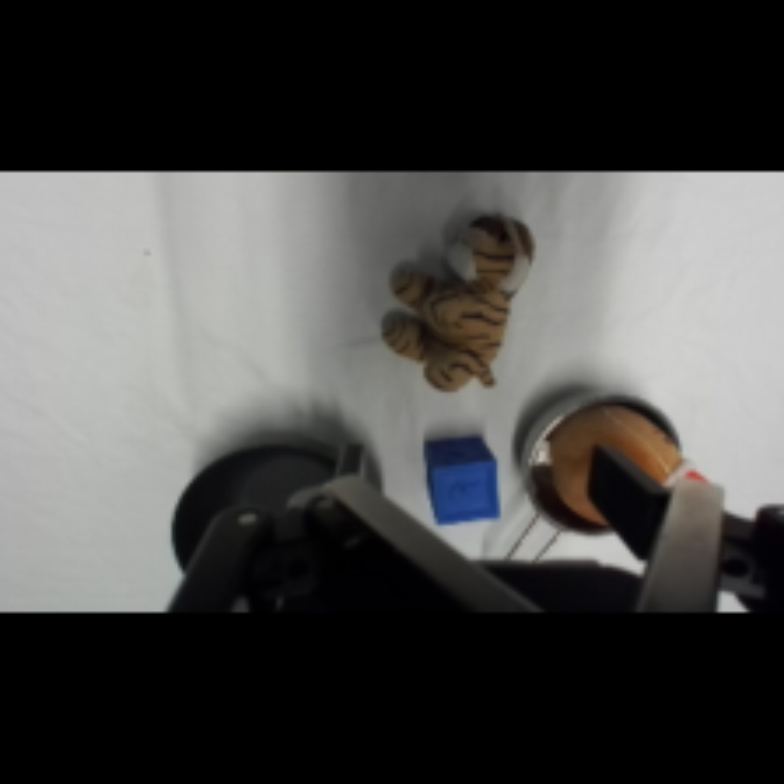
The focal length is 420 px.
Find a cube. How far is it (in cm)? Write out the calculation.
Pixel: (460, 477)
Endpoints: (458, 440), (466, 520)
Apparent size = √((466 - 458)² + (520 - 440)²) = 80 px
True size ≈ 7.1 cm
Depth = focal length · true size / apparent size = 420 · 7.1 / 80 = 37.3 cm
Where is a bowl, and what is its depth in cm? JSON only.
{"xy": [253, 491], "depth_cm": 40.4}
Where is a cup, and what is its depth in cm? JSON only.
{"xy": [572, 456], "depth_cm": 35.7}
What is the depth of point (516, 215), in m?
0.34
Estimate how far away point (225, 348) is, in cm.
36.3
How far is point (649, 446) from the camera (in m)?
0.33
